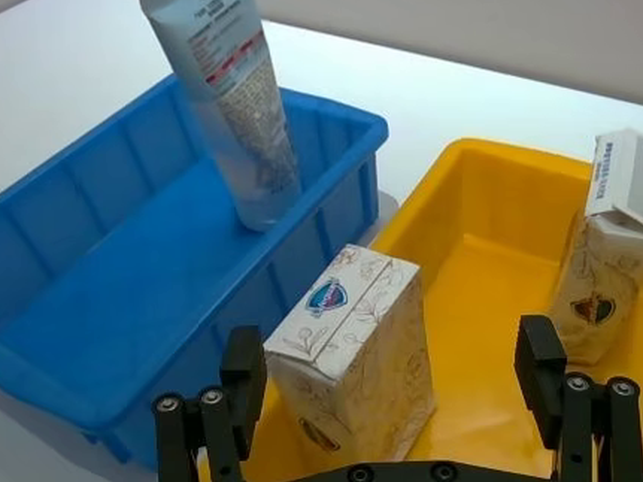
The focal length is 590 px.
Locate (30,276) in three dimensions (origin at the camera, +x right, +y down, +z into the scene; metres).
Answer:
(-0.186, 0.024, 0.389)

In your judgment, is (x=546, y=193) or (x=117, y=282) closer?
(x=546, y=193)

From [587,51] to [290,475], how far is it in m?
0.395

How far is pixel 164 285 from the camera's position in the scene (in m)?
0.385

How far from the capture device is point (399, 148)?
454 millimetres

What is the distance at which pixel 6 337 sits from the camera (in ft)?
1.223

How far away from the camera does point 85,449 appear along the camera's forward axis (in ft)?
1.016

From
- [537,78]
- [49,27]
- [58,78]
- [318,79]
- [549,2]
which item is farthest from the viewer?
[49,27]

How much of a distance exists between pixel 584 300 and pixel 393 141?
0.238 meters

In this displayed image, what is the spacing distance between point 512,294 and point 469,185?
0.227 feet

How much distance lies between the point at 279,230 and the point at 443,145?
19.6 centimetres

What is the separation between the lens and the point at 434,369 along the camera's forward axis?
0.307 meters

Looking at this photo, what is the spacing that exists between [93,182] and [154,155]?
0.165 feet

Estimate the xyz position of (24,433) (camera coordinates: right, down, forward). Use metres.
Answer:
(-0.161, 0.105, 0.324)

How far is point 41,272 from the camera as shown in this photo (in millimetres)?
394

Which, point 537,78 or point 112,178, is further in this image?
point 537,78

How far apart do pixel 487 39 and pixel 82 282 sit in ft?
1.226

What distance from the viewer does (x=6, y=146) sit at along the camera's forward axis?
0.536 m

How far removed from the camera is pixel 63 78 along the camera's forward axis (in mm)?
612

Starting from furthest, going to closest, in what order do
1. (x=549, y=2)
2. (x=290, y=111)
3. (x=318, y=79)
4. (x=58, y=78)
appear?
(x=58, y=78) > (x=318, y=79) > (x=549, y=2) > (x=290, y=111)

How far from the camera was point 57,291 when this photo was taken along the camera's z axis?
39.5 cm

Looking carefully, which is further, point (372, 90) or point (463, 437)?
point (372, 90)

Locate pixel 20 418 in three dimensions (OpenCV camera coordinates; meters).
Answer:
(-0.167, 0.099, 0.330)
